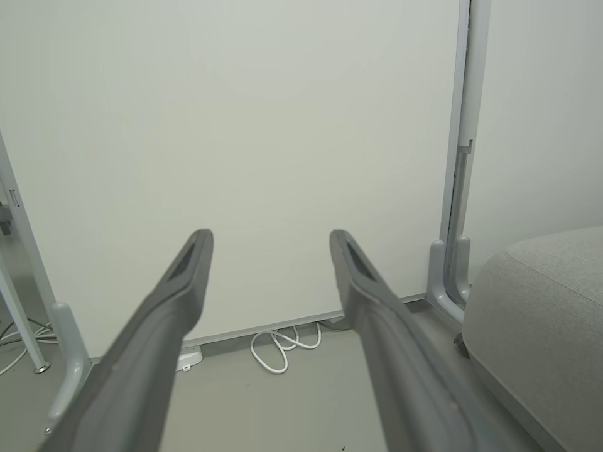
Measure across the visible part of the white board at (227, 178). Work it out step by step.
Real span ≈ 96.1 cm
Edge pixels: (16, 178), (443, 178)
Apparent span = 443 - 16 = 427 px
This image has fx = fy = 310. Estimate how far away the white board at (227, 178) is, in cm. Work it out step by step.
Distance from the camera = focal length × real span / apparent span = 310 × 96.1 / 427 = 69.8 cm
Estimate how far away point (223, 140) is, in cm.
65.2
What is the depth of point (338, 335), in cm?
87.3
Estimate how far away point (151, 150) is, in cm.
62.9
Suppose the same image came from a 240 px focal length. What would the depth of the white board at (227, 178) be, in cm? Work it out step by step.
Distance from the camera = focal length × real span / apparent span = 240 × 96.1 / 427 = 54.0 cm
